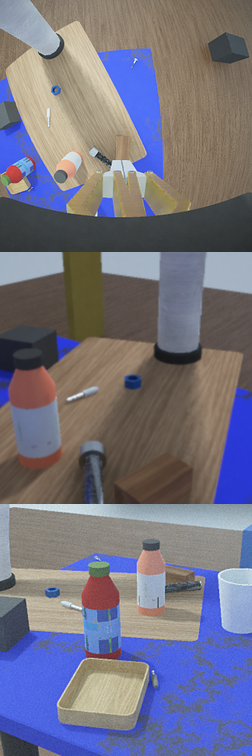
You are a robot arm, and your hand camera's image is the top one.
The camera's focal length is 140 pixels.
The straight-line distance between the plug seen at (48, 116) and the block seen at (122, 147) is 0.24 metres.
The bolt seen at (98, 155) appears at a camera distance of 0.38 metres.
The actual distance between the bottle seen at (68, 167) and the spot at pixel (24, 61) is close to 0.38 metres.
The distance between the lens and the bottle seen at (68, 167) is 0.30 metres.
